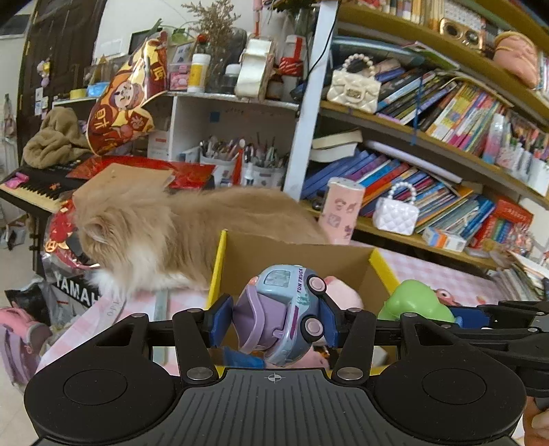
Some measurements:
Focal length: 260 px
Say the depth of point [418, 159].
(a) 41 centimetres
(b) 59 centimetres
(b)

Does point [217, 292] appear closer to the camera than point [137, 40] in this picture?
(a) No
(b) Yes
(b)

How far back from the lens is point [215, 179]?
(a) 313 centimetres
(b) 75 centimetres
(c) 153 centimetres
(b)

